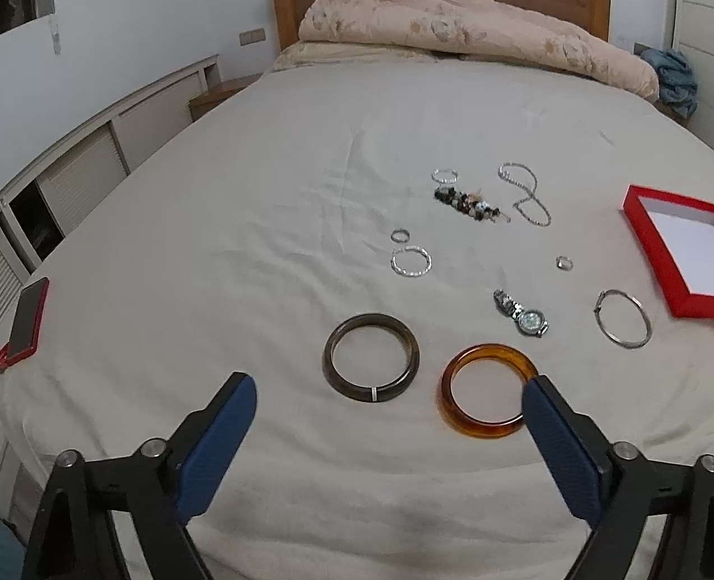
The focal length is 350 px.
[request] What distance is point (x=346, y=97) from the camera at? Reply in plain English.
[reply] Relative to the camera, point (x=346, y=97) sits at a depth of 0.781 m.
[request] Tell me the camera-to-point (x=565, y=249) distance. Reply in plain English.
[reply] From the lens, point (x=565, y=249) is about 0.314 m away.
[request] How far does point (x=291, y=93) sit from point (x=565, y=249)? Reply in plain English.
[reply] Measured in 3D, the distance from point (x=565, y=249) to point (x=291, y=93) is 0.910 m.
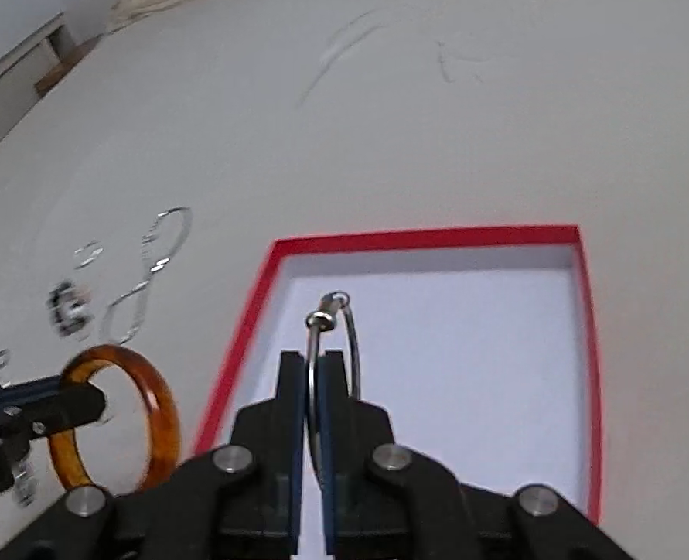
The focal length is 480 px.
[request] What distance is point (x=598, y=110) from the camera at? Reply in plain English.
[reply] Relative to the camera, point (x=598, y=110) sits at a depth of 0.360 m.
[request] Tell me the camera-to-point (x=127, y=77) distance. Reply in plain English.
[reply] From the lens, point (x=127, y=77) is about 0.835 m away.
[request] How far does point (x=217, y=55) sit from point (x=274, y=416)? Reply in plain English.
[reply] Measured in 3D, the distance from point (x=274, y=416) to point (x=217, y=55) is 0.776 m.
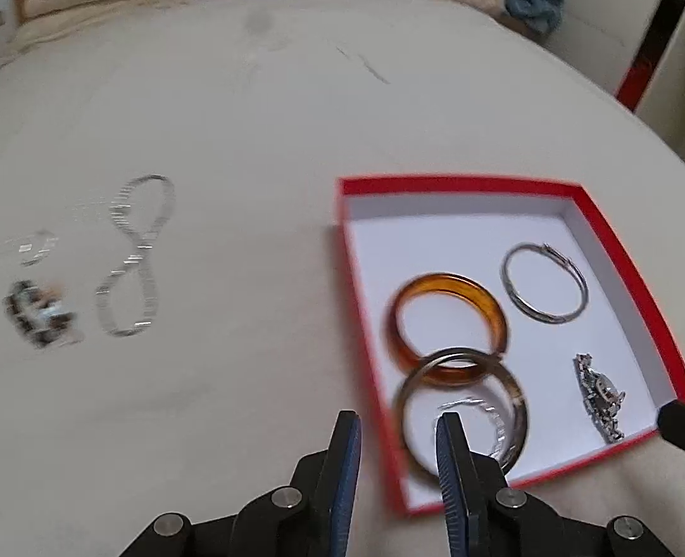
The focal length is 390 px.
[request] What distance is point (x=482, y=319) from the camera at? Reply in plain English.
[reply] Relative to the camera, point (x=482, y=319) sits at a depth of 0.221 m.
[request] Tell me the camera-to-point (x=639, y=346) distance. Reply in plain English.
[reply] From the lens, point (x=639, y=346) is about 0.205 m away.
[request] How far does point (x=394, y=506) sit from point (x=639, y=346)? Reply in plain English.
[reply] Measured in 3D, the distance from point (x=639, y=346) to point (x=394, y=506) is 0.194 m.
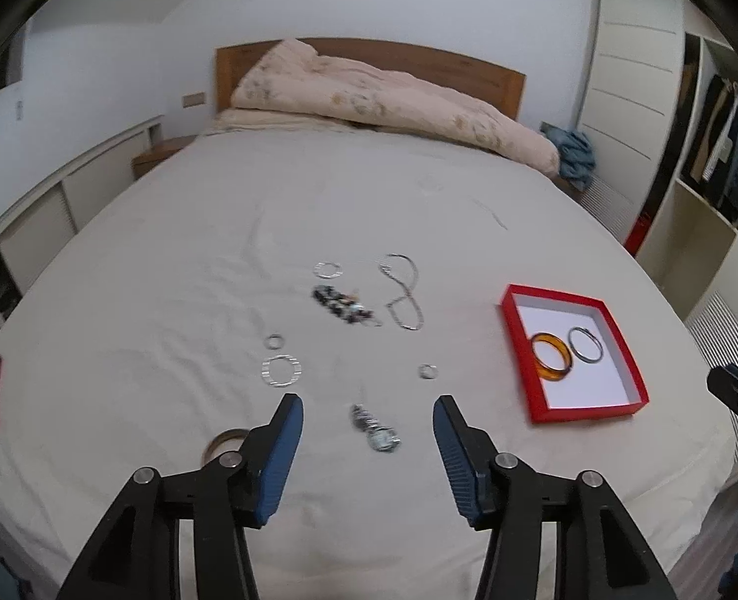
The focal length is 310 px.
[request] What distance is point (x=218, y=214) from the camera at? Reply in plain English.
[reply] Relative to the camera, point (x=218, y=214) sits at a depth of 0.546 m.
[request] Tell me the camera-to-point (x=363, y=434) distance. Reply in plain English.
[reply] From the lens, point (x=363, y=434) is about 0.259 m away.
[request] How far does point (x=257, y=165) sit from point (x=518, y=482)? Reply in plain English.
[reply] Measured in 3D, the distance from point (x=518, y=482) to point (x=257, y=165) is 0.915 m.
